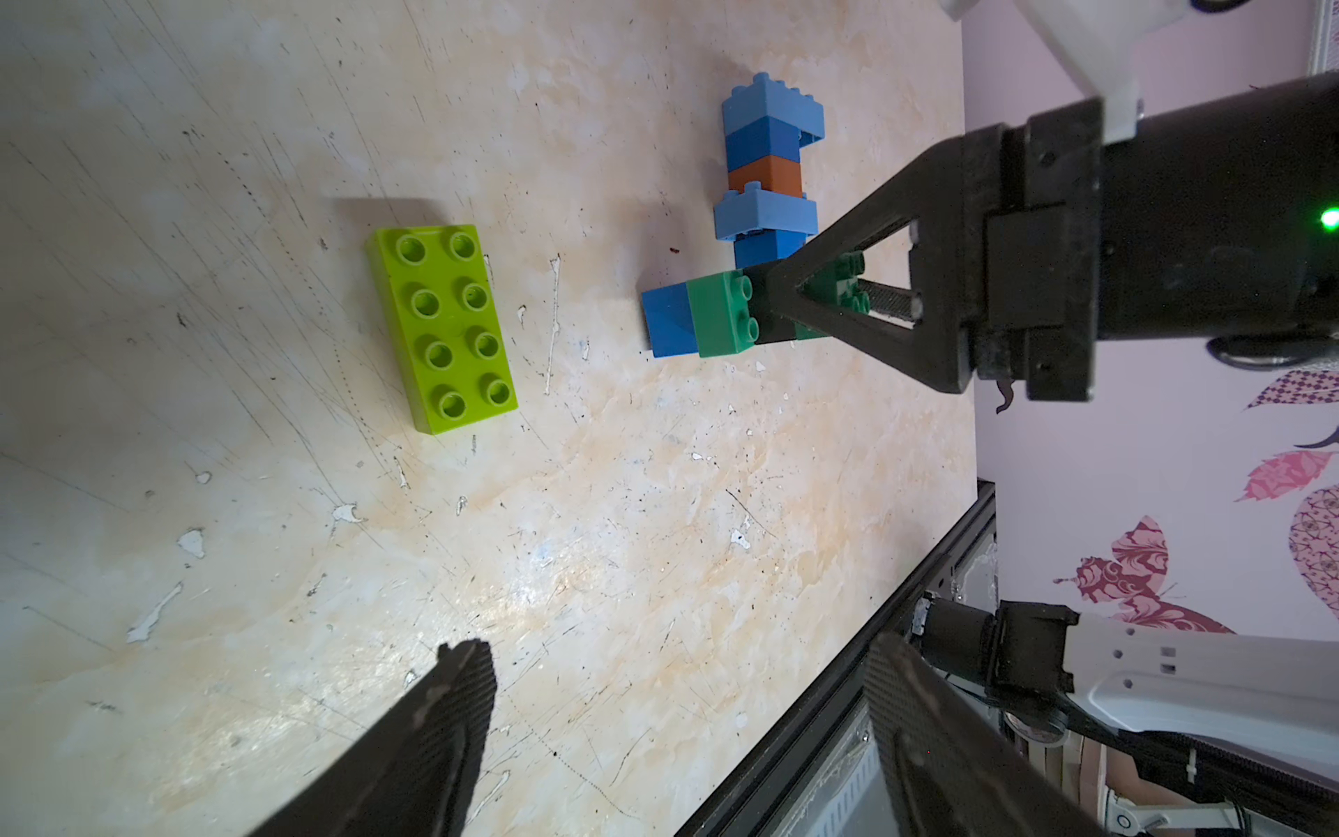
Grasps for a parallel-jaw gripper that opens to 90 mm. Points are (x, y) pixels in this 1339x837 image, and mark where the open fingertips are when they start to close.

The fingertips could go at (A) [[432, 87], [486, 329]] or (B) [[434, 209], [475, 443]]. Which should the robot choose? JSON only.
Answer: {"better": "B", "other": "finger_hits_object"}

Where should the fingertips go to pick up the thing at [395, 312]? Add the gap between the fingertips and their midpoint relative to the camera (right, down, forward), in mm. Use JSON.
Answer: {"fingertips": [[353, 347], [510, 319]], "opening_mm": 54, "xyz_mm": [-84, -24, 168]}

